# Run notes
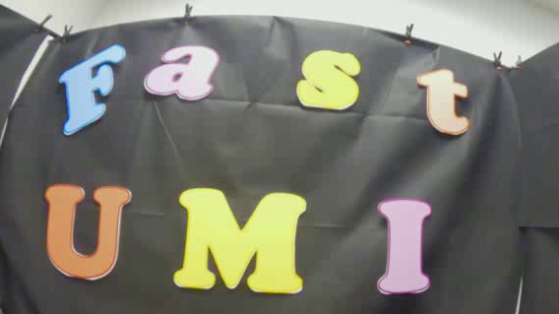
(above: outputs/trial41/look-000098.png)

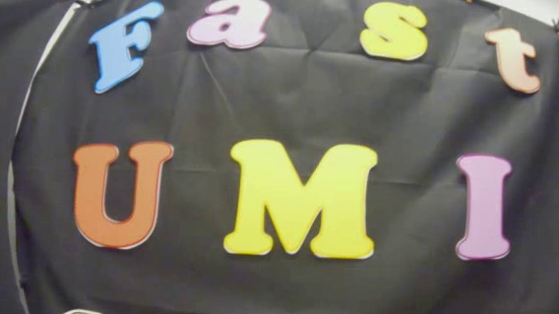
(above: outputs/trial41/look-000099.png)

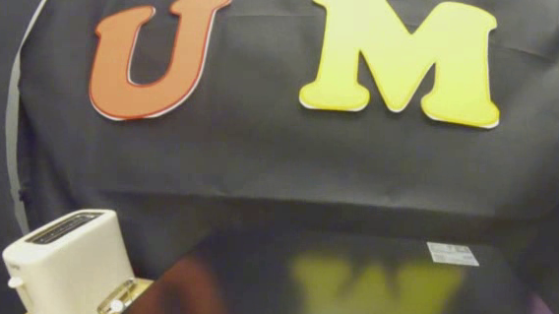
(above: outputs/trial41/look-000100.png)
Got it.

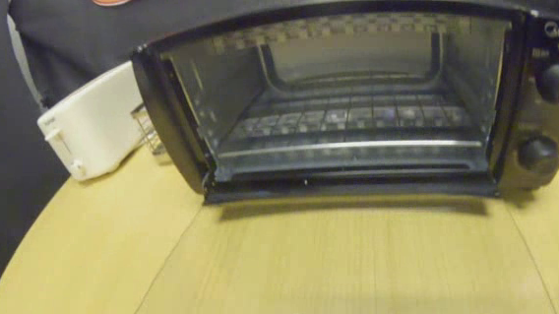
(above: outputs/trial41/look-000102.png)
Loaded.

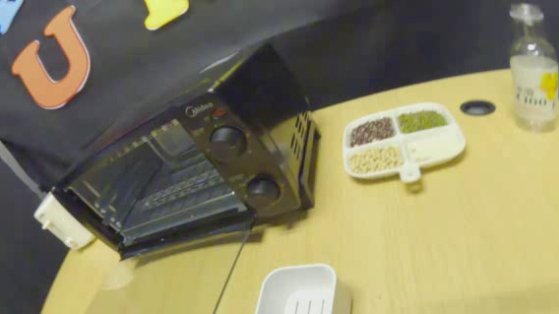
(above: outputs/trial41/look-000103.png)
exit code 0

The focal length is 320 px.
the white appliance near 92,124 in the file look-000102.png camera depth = 44.6 centimeters.
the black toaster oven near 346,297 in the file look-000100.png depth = 19.7 centimeters.
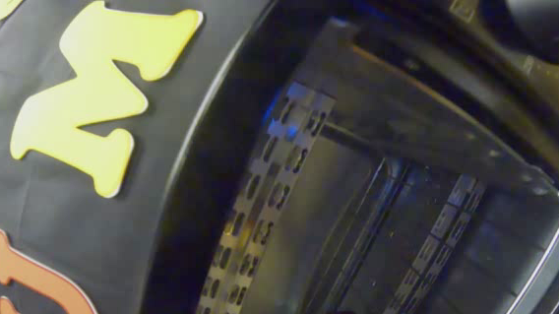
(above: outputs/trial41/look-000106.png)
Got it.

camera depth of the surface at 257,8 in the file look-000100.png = 55.1 centimeters.
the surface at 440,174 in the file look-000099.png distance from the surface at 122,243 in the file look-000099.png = 83.6 centimeters.
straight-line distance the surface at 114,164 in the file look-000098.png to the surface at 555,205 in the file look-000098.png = 133.5 centimeters.
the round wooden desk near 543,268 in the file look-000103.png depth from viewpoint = 17.4 centimeters.
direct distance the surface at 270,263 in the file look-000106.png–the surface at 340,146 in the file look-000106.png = 14.4 centimeters.
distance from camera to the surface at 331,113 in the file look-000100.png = 53.3 centimeters.
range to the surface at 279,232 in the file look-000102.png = 28.3 centimeters.
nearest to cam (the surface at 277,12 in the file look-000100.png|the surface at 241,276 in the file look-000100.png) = The surface at 241,276 in the file look-000100.png.
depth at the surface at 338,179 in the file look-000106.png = 29.0 centimeters.
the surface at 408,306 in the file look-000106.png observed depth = 18.1 centimeters.
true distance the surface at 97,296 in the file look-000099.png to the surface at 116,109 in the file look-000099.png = 59.3 centimeters.
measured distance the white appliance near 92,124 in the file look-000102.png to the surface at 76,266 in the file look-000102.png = 24.9 centimeters.
